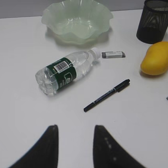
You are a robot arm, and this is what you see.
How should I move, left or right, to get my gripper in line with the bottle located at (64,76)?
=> left
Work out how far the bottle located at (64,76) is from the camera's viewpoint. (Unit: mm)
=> approximately 421 mm
